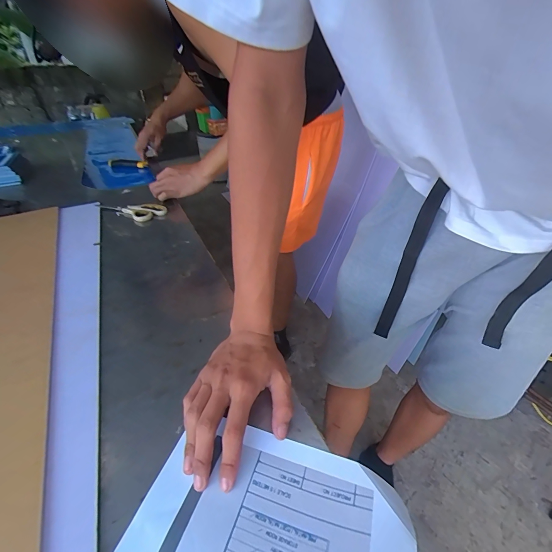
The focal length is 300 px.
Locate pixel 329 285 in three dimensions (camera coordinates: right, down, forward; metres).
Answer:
(0.266, 0.045, 1.501)

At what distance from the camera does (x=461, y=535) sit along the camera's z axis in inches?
33.02

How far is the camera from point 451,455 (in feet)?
3.248

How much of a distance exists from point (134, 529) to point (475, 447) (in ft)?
3.767

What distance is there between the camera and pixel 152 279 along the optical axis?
0.509 m

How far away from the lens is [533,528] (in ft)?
2.749

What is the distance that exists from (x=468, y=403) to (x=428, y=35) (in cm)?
59.9

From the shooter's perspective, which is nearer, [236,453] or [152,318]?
[236,453]

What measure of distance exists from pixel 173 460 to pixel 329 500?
140mm

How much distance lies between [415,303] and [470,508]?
79.4 centimetres

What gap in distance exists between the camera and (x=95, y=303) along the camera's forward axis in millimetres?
466

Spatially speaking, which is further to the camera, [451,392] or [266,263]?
[451,392]

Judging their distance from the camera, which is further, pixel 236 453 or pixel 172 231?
pixel 172 231

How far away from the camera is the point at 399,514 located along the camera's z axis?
242mm

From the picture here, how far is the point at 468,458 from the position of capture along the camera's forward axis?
0.985 meters

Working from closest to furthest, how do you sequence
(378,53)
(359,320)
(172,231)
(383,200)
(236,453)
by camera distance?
(378,53) < (236,453) < (383,200) < (359,320) < (172,231)

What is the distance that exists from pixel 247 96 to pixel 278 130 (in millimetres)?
37

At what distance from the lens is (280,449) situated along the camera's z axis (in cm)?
28.2

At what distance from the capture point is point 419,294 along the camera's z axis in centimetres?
50.7

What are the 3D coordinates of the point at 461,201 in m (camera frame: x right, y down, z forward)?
(0.239, -0.096, 0.392)

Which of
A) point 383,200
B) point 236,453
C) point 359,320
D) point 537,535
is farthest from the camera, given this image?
point 537,535

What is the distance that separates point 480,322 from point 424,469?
756 mm

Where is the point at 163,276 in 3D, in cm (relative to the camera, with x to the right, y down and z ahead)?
(-18.9, 0.2, 51.1)
